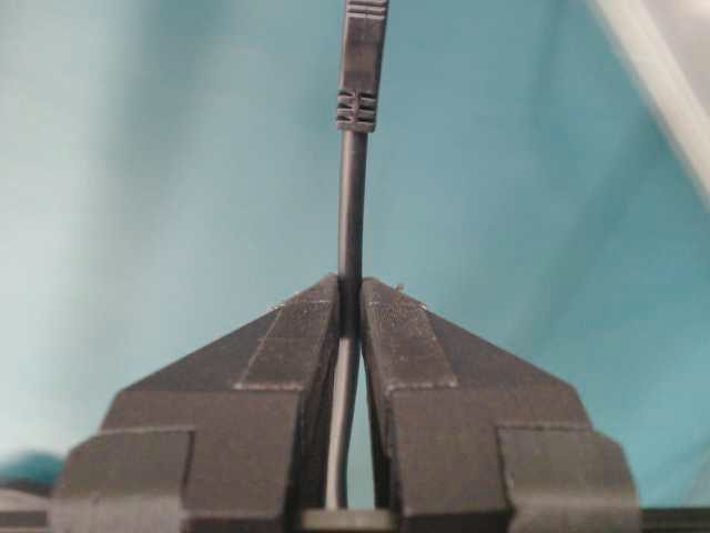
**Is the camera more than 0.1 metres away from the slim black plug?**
Yes

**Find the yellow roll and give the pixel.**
Not in the image

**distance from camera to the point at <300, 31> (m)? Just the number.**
0.268

